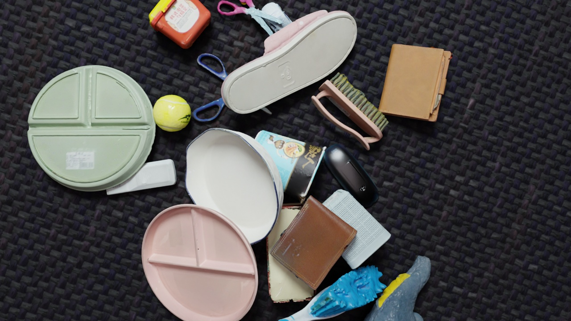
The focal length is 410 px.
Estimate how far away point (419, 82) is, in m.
0.733
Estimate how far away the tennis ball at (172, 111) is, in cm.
72.5
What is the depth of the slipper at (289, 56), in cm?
72.0
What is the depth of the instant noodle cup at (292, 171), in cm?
72.1
